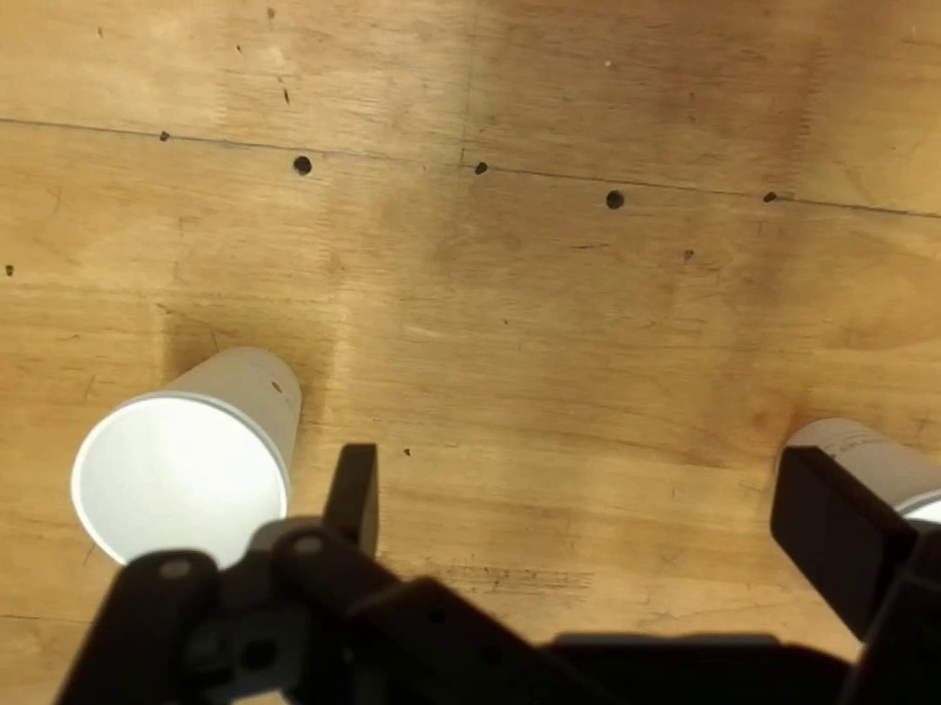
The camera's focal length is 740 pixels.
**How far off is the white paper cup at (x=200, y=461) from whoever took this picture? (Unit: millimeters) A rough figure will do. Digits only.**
330

